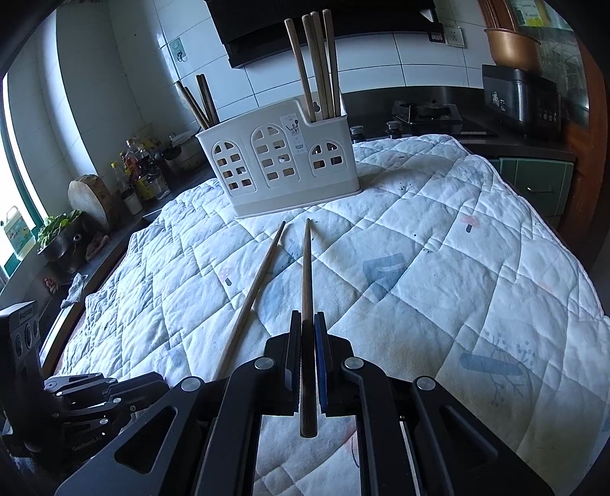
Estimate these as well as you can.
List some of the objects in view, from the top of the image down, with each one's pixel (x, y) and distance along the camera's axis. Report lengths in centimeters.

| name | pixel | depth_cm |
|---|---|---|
| black gas stove | [405, 119] | 63.0 |
| white plastic utensil holder | [270, 158] | 27.6 |

